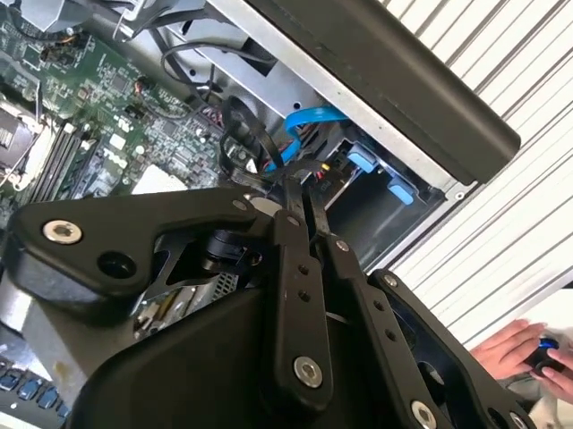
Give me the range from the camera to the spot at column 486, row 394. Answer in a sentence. That's 0.084 metres.
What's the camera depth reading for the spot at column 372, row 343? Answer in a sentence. It's about 0.081 metres away.
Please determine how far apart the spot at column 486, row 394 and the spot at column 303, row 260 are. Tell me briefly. Somewhere around 0.055 metres.
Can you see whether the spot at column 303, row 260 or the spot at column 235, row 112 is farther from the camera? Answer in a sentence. I'd go with the spot at column 235, row 112.
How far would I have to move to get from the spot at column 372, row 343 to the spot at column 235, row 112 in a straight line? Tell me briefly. Around 0.288 metres, point to point.
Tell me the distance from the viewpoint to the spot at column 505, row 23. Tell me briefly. Depth: 0.298 metres.
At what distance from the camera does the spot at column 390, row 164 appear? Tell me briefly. Around 0.207 metres.
